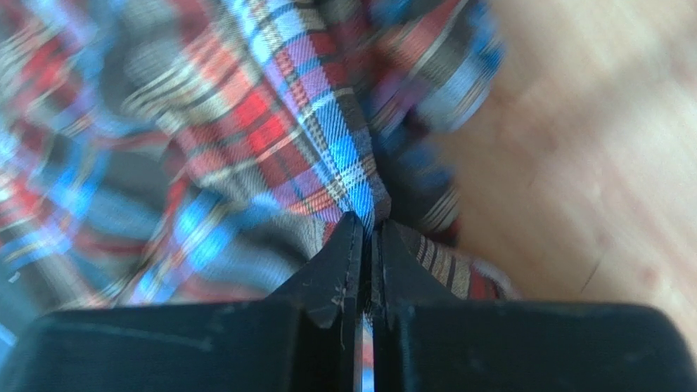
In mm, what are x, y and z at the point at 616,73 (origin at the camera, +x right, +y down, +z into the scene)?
(106, -48, 170)

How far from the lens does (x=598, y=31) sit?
16.5cm

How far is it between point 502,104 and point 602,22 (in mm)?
49

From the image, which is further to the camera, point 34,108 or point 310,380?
point 34,108

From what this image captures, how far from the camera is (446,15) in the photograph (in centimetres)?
16.4

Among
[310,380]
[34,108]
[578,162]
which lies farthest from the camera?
[34,108]

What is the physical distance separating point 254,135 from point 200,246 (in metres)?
0.080

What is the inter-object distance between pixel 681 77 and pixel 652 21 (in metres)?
0.025

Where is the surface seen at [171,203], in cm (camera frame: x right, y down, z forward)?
(-10.1, 0.4, 26.6)

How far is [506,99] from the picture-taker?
19.1 centimetres

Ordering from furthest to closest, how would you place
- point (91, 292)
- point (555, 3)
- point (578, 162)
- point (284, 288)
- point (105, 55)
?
point (91, 292) → point (105, 55) → point (578, 162) → point (555, 3) → point (284, 288)

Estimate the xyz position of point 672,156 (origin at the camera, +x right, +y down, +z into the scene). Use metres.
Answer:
(0.134, -0.016, 0.179)

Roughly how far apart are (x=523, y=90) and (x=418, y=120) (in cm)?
4.8

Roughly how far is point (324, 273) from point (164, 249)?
8.23 inches

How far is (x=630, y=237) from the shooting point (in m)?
0.204

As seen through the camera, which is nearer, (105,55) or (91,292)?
(105,55)

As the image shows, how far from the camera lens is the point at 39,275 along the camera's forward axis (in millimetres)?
384

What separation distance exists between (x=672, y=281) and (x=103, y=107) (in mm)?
296

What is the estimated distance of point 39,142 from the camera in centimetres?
26.8

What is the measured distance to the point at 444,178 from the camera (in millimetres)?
210

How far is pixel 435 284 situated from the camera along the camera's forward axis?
9.0 cm

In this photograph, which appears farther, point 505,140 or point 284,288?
point 505,140

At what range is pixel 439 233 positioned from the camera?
0.729ft
